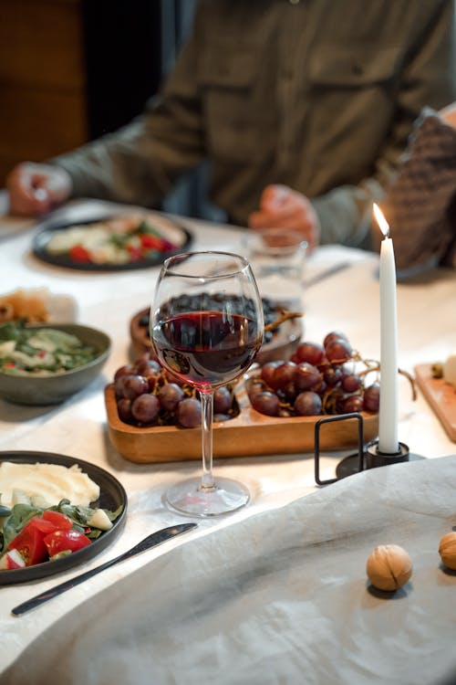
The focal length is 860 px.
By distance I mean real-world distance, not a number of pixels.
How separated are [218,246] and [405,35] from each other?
88cm

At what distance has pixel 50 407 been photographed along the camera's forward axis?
3.91ft

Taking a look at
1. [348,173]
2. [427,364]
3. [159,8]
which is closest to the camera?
[427,364]

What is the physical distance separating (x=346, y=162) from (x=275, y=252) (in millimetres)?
968

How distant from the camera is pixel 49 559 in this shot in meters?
0.81

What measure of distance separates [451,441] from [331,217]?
1.16 m

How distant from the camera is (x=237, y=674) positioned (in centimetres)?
64

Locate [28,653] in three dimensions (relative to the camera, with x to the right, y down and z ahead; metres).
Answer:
(-0.15, 0.24, 0.66)

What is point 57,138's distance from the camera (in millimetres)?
3951

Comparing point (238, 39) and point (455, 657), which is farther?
point (238, 39)

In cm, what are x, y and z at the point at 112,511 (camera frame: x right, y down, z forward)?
(-12, 18, 90)

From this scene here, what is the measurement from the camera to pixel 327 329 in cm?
147

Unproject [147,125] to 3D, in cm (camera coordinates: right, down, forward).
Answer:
(-25, -68, 270)

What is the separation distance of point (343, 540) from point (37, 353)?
0.58 meters

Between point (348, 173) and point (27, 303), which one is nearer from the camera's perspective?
point (27, 303)

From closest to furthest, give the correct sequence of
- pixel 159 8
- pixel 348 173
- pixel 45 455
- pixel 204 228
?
pixel 45 455
pixel 204 228
pixel 348 173
pixel 159 8

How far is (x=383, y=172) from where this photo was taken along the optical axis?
2.31m

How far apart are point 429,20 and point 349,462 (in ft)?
5.50

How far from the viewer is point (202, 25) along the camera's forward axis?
104 inches

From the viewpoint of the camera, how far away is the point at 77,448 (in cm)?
108

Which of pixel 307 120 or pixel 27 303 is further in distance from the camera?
pixel 307 120

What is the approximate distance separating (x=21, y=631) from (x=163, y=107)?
86.1 inches

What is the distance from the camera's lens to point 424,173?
1632 millimetres
